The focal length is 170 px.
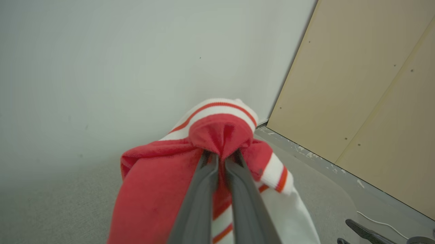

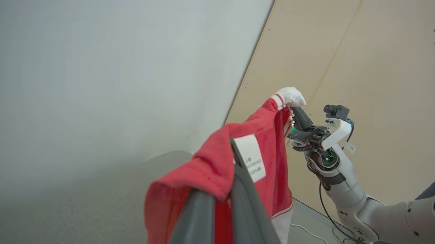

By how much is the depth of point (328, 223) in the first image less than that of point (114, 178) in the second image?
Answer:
18.4 centimeters.
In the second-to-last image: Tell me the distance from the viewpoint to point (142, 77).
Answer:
Around 50.0 centimeters.
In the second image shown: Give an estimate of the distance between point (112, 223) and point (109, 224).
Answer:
Around 0.5 centimeters.
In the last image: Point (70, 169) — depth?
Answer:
Around 56.9 centimeters.
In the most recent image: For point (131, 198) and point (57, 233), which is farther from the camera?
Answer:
Point (131, 198).
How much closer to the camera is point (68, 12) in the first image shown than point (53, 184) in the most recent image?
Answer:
22.0 centimeters.
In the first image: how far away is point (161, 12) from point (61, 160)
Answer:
Around 48.6 centimeters.
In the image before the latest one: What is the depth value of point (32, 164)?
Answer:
Around 38.1 centimeters.
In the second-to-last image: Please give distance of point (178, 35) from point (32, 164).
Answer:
Around 52.1 centimeters.
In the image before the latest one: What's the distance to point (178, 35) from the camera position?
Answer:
Around 52.9 centimeters.
